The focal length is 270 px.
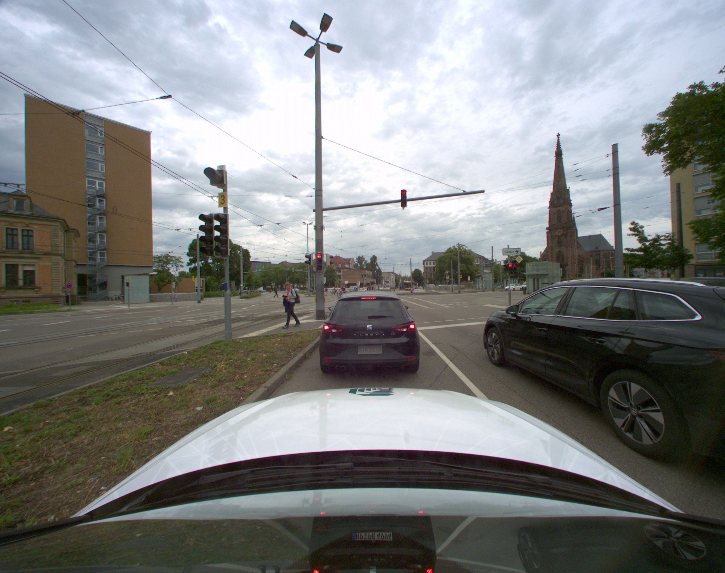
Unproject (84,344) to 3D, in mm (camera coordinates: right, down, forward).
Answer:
(-8844, 1850, 8472)

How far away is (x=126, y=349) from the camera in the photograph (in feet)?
25.0

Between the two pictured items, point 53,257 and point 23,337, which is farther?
point 53,257

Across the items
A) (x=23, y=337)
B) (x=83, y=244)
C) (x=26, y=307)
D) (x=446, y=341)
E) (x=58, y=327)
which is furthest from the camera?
(x=83, y=244)

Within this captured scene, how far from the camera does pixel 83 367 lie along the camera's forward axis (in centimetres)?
578

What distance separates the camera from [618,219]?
17.3 meters

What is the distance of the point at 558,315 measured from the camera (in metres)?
3.62

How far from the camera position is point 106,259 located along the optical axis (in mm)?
56748

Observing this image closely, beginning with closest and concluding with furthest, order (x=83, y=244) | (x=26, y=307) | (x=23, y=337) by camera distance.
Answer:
(x=23, y=337) < (x=26, y=307) < (x=83, y=244)

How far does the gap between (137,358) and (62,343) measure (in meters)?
5.11

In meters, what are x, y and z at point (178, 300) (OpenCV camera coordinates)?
(-33.02, 2.74, 47.26)

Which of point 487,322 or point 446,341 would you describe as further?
point 446,341

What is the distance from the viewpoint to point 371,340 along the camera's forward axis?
14.3 ft

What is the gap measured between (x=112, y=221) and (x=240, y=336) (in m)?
71.3

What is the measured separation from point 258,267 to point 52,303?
2912cm

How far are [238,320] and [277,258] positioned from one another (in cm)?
2000

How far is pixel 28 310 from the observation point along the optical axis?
2656cm

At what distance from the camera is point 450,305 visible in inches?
867

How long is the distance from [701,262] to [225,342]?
50.5 metres

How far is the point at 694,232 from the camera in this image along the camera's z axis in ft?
90.3

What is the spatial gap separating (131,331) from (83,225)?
65.6m

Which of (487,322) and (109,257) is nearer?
(487,322)

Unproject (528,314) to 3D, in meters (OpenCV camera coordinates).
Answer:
(2.60, 0.47, 4.37)
